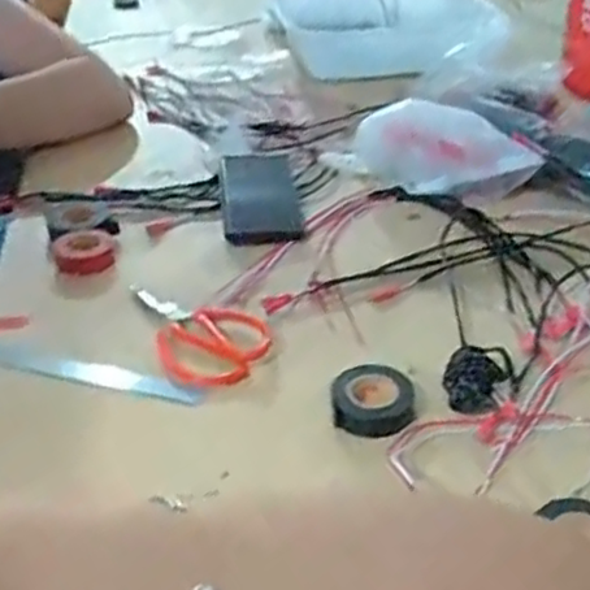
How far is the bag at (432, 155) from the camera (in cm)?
87.8
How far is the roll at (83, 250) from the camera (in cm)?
75.8
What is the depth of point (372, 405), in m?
0.588
